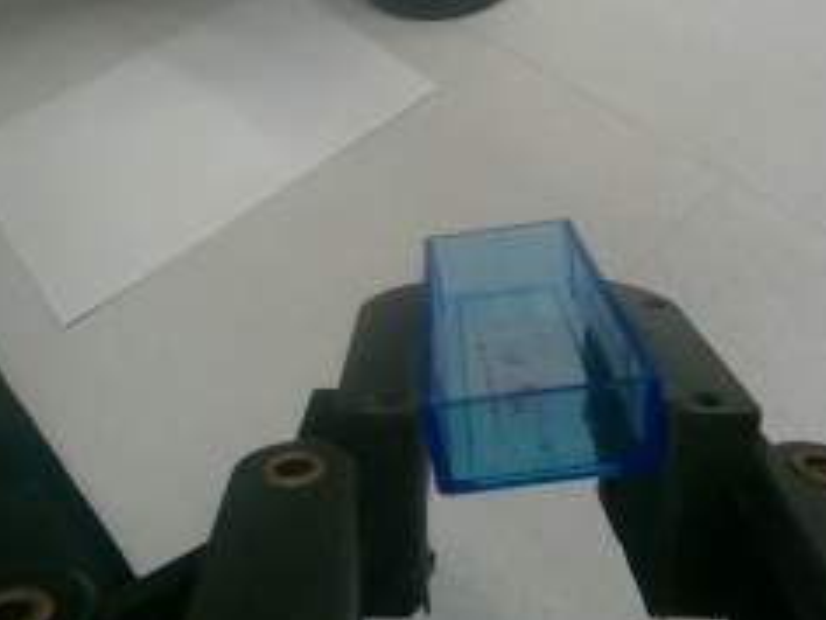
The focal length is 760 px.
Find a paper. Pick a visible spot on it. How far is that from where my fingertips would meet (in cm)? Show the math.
Where the fingertips would meet: pixel (503, 347), depth: about 11.2 cm
Paper: pixel (131, 166), depth: about 26.7 cm
Forward = object depth - fingertip depth = 26.7 - 11.2 = 15.5 cm
Right of the fingertips: about -11.8 cm
Down from the fingertips: about -5.5 cm
Distance = sqrt(forward^2 + right^2 + down^2) = sqrt(15.5^2 + (-11.8)^2 + (-5.5)^2) = 20.2 cm
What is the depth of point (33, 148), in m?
0.277
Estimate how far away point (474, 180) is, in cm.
24.7
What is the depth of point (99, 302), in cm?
23.5
